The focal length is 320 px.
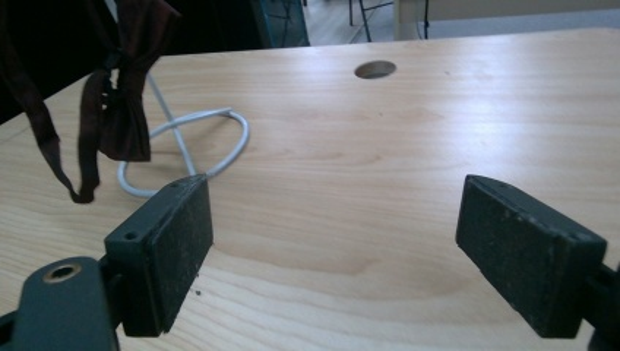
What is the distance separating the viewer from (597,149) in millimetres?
223

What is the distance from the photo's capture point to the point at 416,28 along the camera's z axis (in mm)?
1438

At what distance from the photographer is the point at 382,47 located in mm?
425

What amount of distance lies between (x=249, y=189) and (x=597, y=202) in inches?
9.34

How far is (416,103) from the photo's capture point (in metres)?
0.311

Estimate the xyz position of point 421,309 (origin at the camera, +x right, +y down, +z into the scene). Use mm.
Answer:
(59, 71, 167)

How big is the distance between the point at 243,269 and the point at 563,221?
6.98 inches

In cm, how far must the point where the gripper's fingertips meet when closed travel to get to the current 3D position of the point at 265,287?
10.9

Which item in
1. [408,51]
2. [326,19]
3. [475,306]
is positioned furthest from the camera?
[326,19]

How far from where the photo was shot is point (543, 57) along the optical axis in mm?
328

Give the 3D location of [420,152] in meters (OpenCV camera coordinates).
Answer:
(0.090, -0.018, 0.258)

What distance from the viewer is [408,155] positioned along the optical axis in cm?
25.7

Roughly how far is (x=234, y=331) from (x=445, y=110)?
0.251 m

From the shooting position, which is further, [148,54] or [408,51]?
[408,51]

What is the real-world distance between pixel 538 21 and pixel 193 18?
1851 mm

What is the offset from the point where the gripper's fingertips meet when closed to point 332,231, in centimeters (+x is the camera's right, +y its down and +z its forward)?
(0.7, 3.2, 10.4)

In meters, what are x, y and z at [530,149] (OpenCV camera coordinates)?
(0.165, -0.019, 0.236)

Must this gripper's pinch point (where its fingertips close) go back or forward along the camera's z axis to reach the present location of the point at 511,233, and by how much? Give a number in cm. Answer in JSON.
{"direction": "back", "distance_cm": 3.6}

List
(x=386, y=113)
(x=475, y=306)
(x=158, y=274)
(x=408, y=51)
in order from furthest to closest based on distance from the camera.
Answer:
(x=408, y=51) > (x=386, y=113) > (x=475, y=306) > (x=158, y=274)

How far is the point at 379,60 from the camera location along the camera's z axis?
0.396 meters

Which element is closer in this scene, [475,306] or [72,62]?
[475,306]

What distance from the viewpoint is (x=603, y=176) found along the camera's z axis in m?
0.206

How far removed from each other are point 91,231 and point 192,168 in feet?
0.312

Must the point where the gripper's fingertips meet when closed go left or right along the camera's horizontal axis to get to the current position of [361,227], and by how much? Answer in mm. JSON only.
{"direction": "right", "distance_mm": 26}

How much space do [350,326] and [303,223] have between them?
0.079 metres

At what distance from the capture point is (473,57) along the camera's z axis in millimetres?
357
